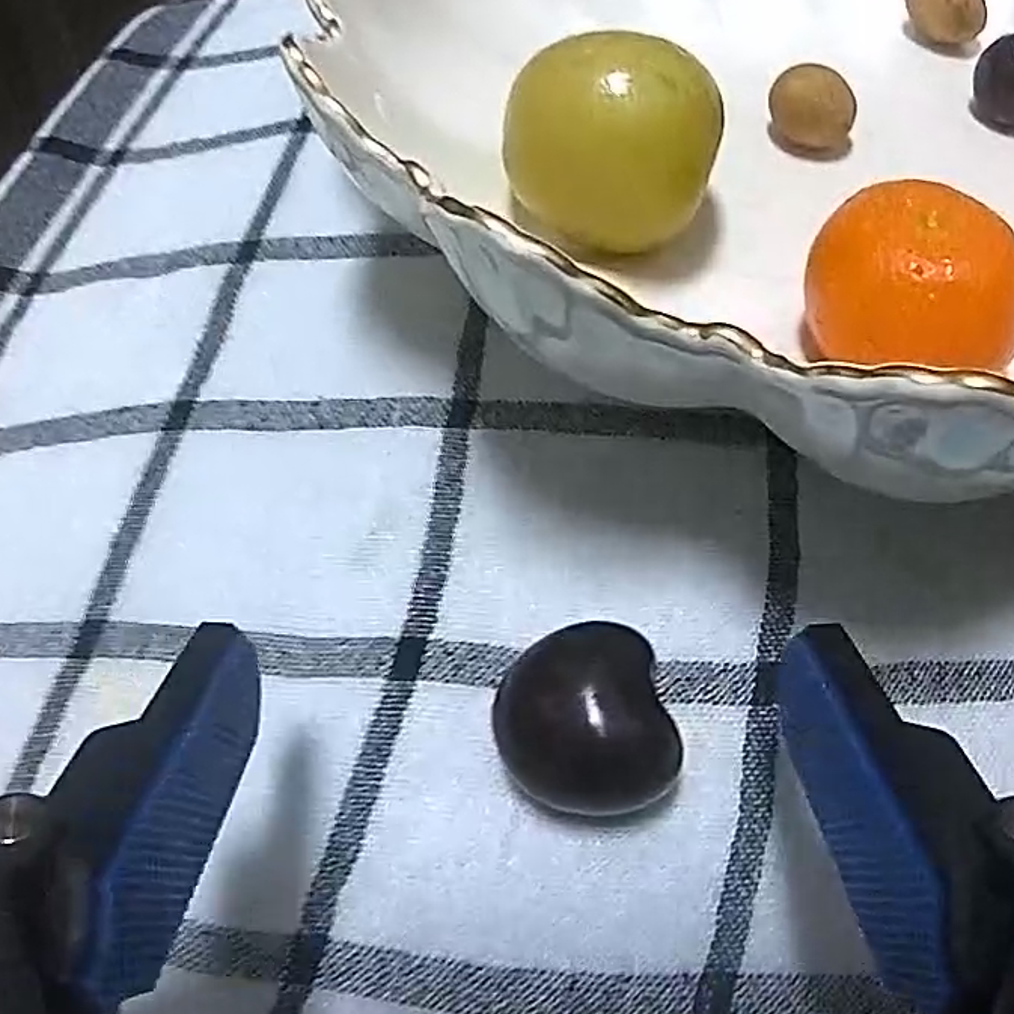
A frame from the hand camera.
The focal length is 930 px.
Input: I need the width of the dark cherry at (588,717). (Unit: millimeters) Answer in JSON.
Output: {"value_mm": 24}
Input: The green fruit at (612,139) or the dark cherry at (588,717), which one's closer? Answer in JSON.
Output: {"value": "dark cherry"}
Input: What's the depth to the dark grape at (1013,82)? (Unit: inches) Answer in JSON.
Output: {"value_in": 8.6}
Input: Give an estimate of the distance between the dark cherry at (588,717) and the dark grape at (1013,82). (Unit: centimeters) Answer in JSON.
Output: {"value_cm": 20.8}
